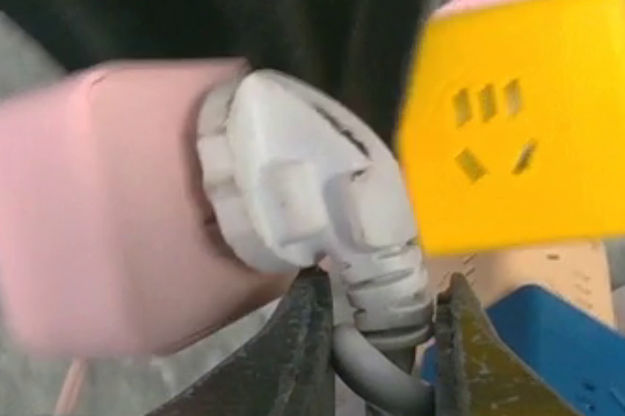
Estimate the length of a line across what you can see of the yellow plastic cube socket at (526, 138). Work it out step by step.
Actual size: about 5.4 cm
Opposite edges: (510, 4), (540, 242)
Size in pixels = sqrt((540 - 510)^2 + (242 - 4)^2) = 240 px
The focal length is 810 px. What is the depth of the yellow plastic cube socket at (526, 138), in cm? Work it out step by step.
Depth = focal length * actual size / size in pixels = 810 * 5.4 / 240 = 18.2 cm
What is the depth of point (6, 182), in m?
0.117
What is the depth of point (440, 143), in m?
0.189
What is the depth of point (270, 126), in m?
0.123
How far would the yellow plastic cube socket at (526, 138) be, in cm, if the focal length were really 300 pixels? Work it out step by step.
Depth = focal length * actual size / size in pixels = 300 * 5.4 / 240 = 6.8 cm
